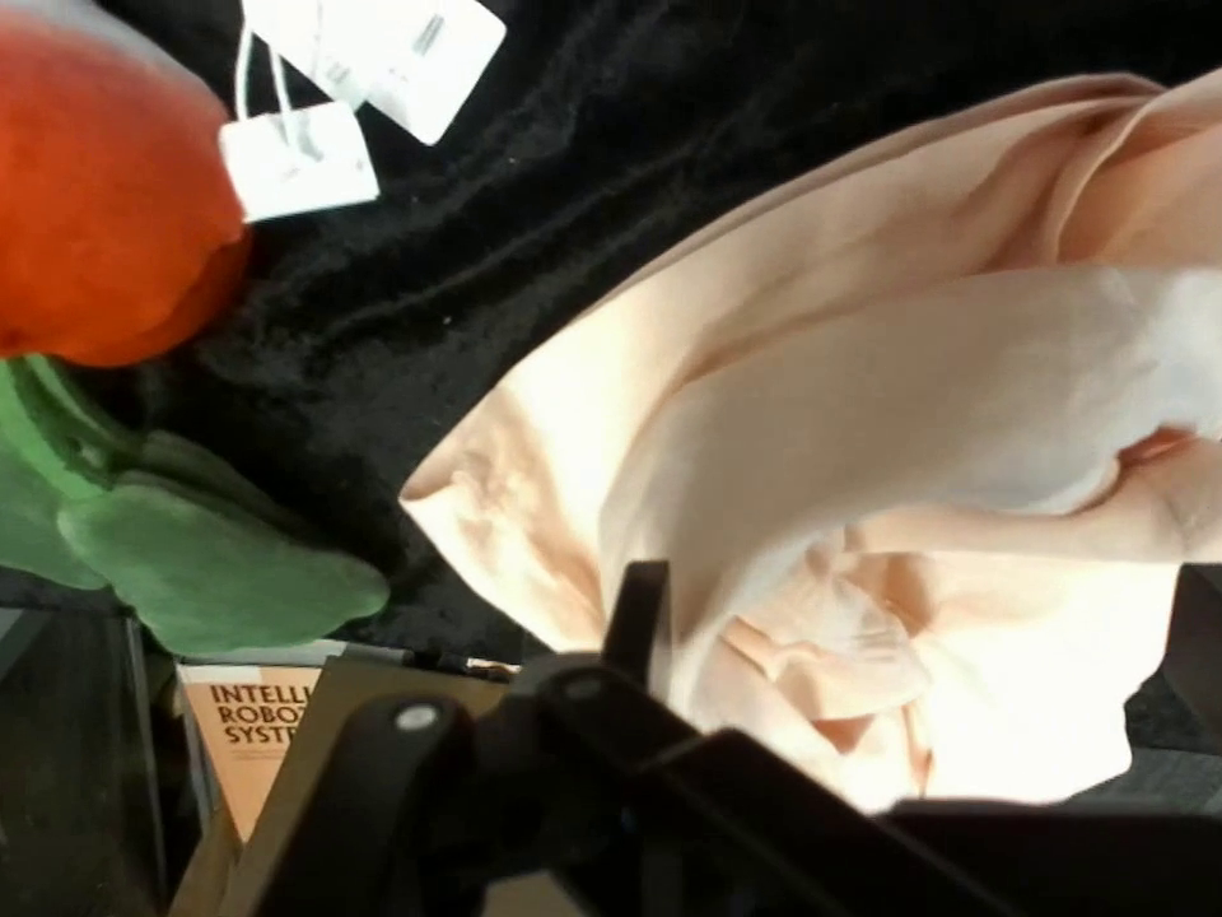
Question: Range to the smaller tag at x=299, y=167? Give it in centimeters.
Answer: Looks like 19.4 cm.

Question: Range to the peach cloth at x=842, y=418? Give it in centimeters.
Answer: Looks like 18.8 cm.

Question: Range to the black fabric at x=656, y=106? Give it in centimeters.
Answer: Looks like 21.5 cm.

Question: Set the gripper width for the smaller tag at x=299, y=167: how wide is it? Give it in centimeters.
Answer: About 2.8 cm.

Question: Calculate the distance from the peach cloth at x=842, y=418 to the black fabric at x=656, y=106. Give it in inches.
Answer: Around 3.4 in.

